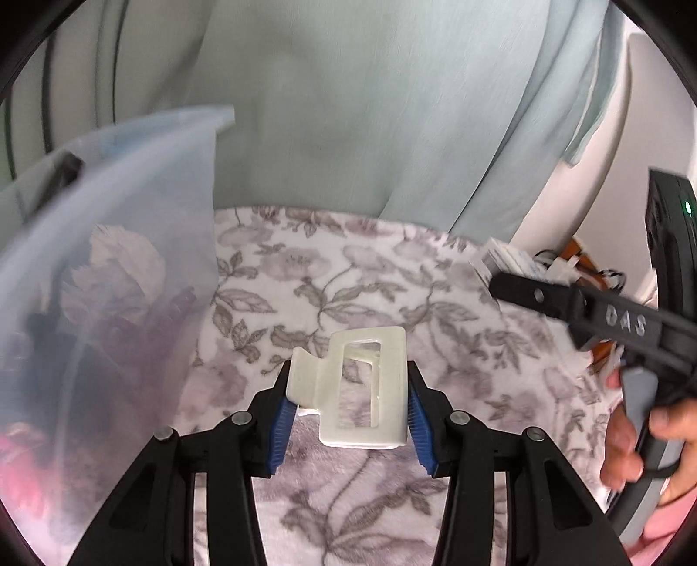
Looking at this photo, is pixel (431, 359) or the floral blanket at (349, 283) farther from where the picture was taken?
floral blanket at (349, 283)
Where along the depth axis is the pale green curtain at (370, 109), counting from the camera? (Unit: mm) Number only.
232
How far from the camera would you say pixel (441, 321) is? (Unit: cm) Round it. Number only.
26
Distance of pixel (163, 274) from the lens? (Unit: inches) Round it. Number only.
5
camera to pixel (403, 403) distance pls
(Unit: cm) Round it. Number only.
10
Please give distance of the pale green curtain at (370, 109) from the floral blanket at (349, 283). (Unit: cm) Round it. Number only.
19
